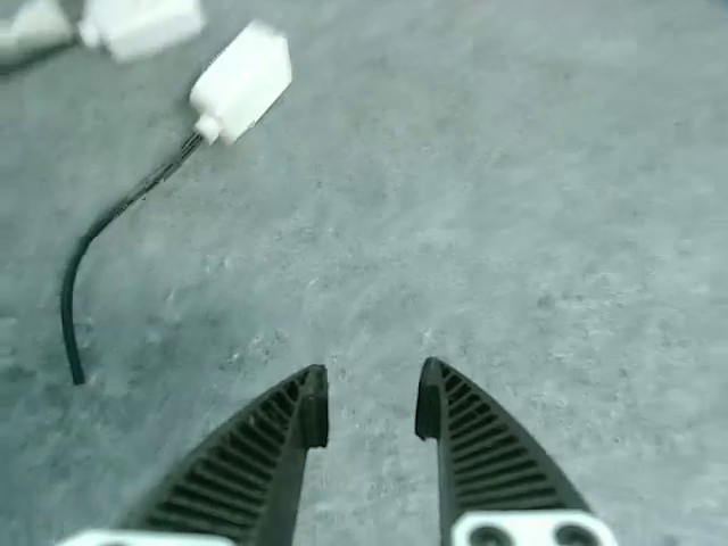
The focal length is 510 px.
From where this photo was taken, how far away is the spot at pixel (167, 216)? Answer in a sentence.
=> The depth of the spot at pixel (167, 216) is 0.223 m.
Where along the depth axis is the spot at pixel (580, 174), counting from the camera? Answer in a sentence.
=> The camera is separated from the spot at pixel (580, 174) by 0.257 m.
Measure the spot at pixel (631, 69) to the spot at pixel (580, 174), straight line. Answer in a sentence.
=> The 3D distance between the spot at pixel (631, 69) and the spot at pixel (580, 174) comes to 0.080 m.
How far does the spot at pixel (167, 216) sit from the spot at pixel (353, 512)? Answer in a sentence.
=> Going straight from the spot at pixel (353, 512) to the spot at pixel (167, 216) covers 0.143 m.
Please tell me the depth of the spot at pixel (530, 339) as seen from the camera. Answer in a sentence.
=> The spot at pixel (530, 339) sits 0.222 m from the camera.
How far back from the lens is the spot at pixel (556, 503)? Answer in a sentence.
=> The image puts the spot at pixel (556, 503) at a depth of 0.081 m.
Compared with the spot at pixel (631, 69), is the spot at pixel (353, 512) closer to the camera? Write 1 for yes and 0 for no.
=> 1
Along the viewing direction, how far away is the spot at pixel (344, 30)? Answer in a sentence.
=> The range from the camera to the spot at pixel (344, 30) is 0.270 m.
